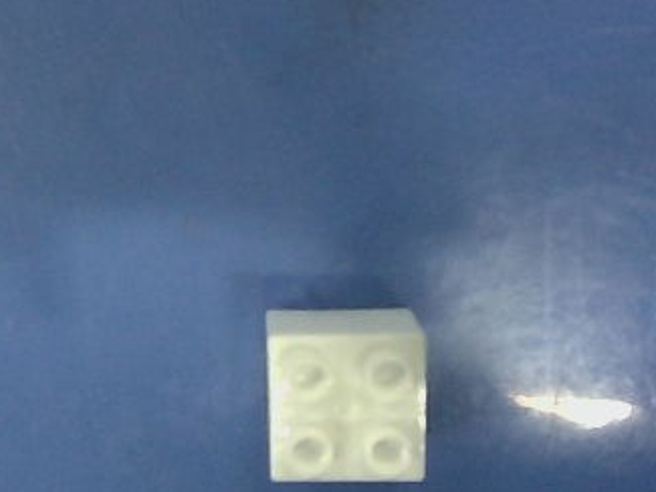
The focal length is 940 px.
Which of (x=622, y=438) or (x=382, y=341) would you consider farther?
(x=622, y=438)

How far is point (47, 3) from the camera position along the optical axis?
0.19m

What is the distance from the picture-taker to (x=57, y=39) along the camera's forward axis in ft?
0.64

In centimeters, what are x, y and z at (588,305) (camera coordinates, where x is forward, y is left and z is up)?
(21.6, -5.8, -1.3)

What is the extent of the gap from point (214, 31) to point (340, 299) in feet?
0.21

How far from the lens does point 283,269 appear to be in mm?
209

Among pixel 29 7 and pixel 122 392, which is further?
pixel 122 392

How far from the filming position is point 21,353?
211 millimetres

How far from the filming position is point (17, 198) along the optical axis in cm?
20.2

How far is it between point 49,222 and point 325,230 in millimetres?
62

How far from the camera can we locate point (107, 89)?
198 mm

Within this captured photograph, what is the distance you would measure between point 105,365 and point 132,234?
3.2cm

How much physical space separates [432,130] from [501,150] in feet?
0.05

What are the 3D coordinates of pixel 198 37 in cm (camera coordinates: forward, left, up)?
(19.6, 2.7, 4.5)

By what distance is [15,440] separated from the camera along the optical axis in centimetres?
21.6

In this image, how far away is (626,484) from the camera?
227mm

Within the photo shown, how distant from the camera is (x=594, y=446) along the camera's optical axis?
0.735ft

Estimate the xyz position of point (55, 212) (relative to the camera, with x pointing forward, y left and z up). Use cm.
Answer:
(20.4, 6.1, 0.7)

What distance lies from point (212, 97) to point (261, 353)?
0.06 m

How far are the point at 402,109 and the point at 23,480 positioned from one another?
123 millimetres
